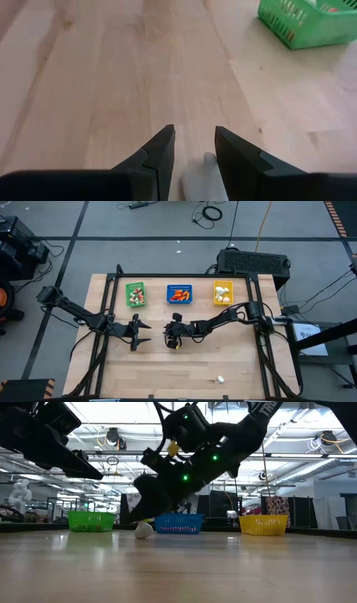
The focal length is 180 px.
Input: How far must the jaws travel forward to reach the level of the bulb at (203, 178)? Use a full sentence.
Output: The approach depth from the fingertips to the bulb at (203, 178) is about 0.5 cm.
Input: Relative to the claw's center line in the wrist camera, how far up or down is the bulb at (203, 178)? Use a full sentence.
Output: In the tool frame, the up-or-down offset from the tool line to the bulb at (203, 178) is 4.1 cm down.
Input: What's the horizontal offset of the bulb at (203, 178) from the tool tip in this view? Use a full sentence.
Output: For the fingers to line up with the bulb at (203, 178), the hand should shift 0.7 cm to the right.
